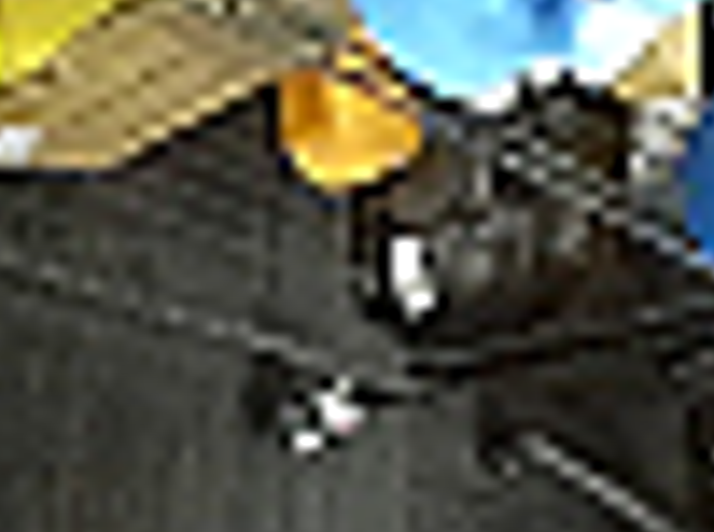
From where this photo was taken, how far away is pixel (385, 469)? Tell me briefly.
Its depth is about 4.6 ft.
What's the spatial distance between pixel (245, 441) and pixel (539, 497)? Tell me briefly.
Roughly 1.5 ft in a straight line.
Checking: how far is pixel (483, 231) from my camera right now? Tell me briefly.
About 3.4 ft.
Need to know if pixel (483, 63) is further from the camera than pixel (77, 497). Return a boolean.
false
